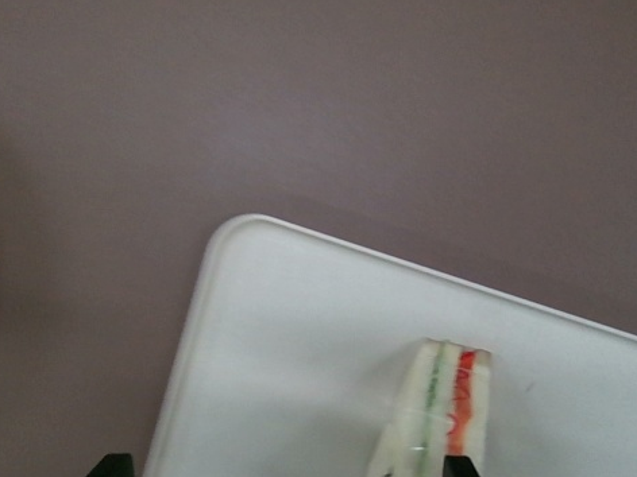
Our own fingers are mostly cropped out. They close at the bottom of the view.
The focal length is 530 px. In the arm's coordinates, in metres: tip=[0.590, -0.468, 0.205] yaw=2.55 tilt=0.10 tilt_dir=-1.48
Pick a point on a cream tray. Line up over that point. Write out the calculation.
Cream tray: pixel (301, 356)
Spot straight below the gripper: (331, 344)
Gap right in the image ≈ -0.022 m
Gap up in the image ≈ -0.009 m
Image right, in the arm's axes = (cos(yaw), sin(yaw)) = (cos(2.55), sin(2.55)) = (-0.830, 0.558)
Image up, in the arm's axes = (-sin(yaw), cos(yaw)) = (-0.558, -0.830)
Move = gap right × image right + gap up × image up = -0.022 × (-0.830, 0.558) + (-0.009) × (-0.558, -0.830) = (0.023, -0.005) m
Target = tip + move = (0.590, -0.468) + (0.023, -0.005) = (0.613, -0.473) m
Distance to move = √(0.023² + (-0.005)²) = 0.024 m
Lined up before the move (within 0.02 m)? 0.024 ≥ 0.02, so no
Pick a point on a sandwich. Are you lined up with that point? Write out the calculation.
Sandwich: pixel (429, 450)
Spot straight below the gripper: (331, 344)
Gap right in the image ≈ 0.061 m
Gap up in the image ≈ -0.053 m
Image right, in the arm's axes = (cos(yaw), sin(yaw)) = (cos(2.55), sin(2.55)) = (-0.830, 0.558)
Image up, in the arm's axes = (-sin(yaw), cos(yaw)) = (-0.558, -0.830)
Move = gap right × image right + gap up × image up = 0.061 × (-0.830, 0.558) + (-0.053) × (-0.558, -0.830) = (-0.021, 0.078) m
Target = tip + move = (0.590, -0.468) + (-0.021, 0.078) = (0.569, -0.390) m
Distance to move = √((-0.021)² + 0.078²) = 0.081 m
Lined up (within 0.02 m)? 0.081 ≥ 0.02, so no
